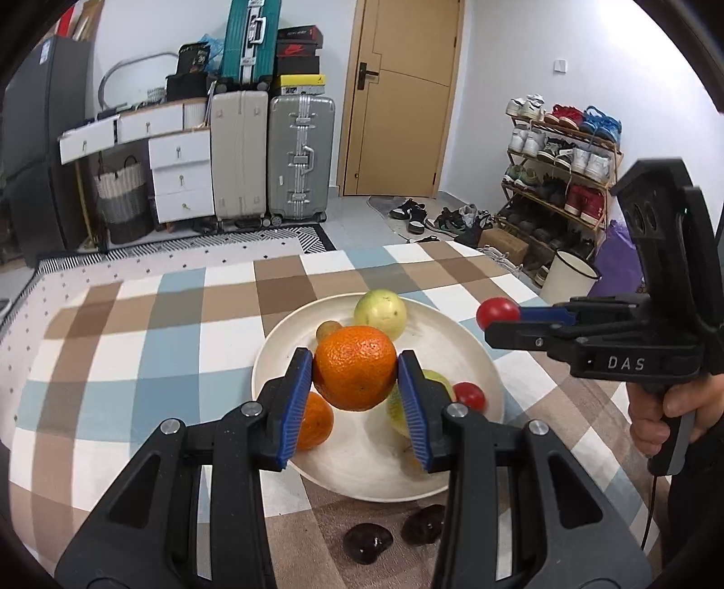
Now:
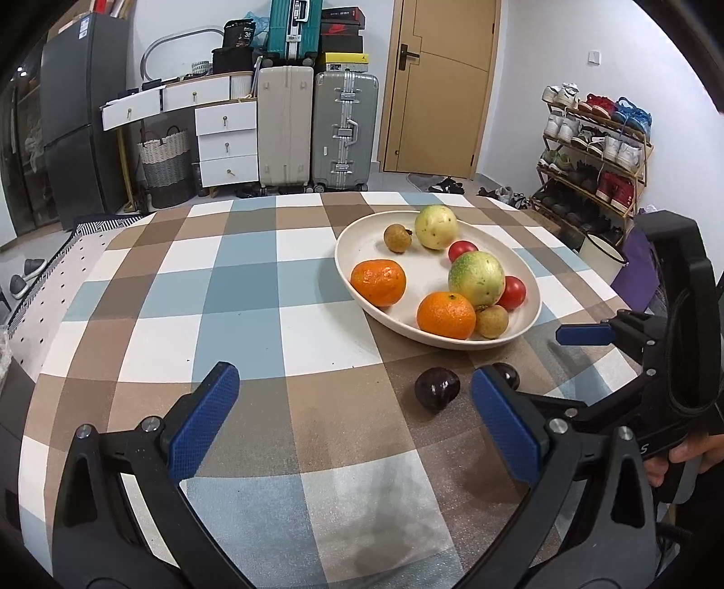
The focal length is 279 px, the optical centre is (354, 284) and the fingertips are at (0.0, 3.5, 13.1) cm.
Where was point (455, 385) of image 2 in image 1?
[386, 540]
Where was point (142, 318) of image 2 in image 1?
[79, 439]
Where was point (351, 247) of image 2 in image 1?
[278, 354]
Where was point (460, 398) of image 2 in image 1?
[394, 547]
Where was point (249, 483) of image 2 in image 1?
out of view
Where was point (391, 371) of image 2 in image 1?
[320, 517]
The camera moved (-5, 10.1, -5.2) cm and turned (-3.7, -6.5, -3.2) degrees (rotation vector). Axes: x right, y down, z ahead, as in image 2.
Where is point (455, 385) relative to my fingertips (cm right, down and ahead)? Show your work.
Match in image 1: (386, 540)
Lens distortion: too large to triangulate
Estimated depth ≈ 19.6 cm
Right of the camera ≈ 7.8 cm
Down from the camera ≈ 7.8 cm
From the fingertips = (right, down, depth) - fingertips = (7.8, 7.8, 19.6) - (0.0, 3.5, 13.1) = (7.8, 4.3, 6.5) cm
Between the fingers? no
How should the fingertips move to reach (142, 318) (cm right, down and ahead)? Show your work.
Match in image 1: (79, 439)
Lens distortion: too large to triangulate
Estimated depth ≈ 24.1 cm
Right of the camera ≈ -23.4 cm
Down from the camera ≈ 3.7 cm
From the fingertips = (right, down, depth) - fingertips = (-23.4, 3.7, 24.1) - (0.0, 3.5, 13.1) = (-23.4, 0.2, 11.0) cm
Between the fingers? no
